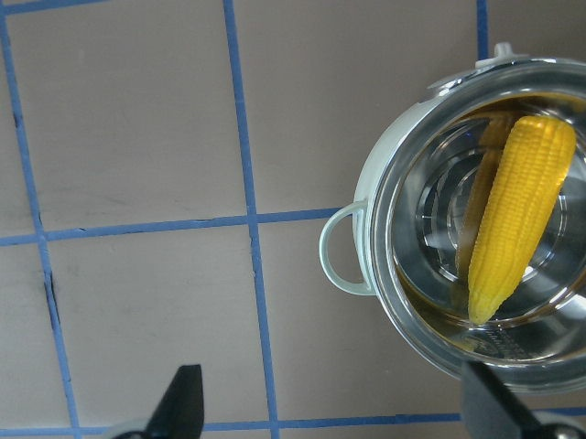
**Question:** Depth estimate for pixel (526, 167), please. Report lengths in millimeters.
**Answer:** 330 millimeters.

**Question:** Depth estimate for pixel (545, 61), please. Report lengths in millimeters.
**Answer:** 283 millimeters.

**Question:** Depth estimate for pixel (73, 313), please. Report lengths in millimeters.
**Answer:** 479 millimeters.

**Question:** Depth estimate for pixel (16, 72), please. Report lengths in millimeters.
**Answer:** 443 millimeters.

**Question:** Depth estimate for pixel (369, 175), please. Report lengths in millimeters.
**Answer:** 338 millimeters.

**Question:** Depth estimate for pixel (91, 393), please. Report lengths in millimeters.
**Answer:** 492 millimeters.

